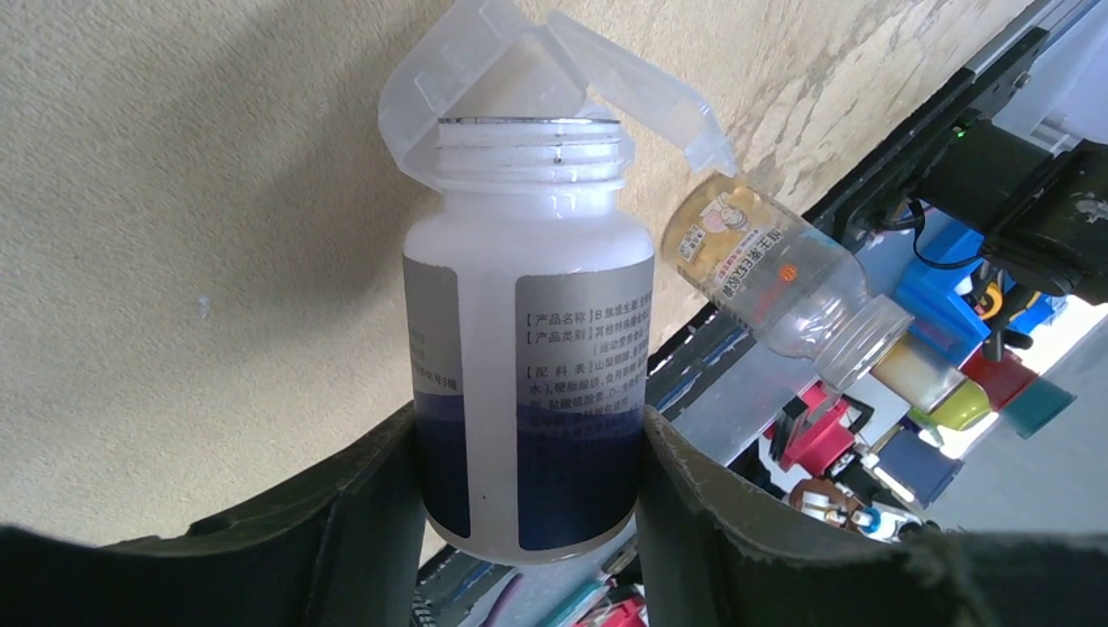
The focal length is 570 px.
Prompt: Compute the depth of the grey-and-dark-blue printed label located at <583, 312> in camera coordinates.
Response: 10 cm

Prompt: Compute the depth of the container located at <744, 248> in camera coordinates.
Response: 22 cm

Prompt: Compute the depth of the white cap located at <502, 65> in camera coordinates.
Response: 13 cm

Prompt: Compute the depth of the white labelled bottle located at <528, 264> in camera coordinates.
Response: 9 cm

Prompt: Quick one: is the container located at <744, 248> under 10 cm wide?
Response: yes

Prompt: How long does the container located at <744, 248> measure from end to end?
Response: 10 cm

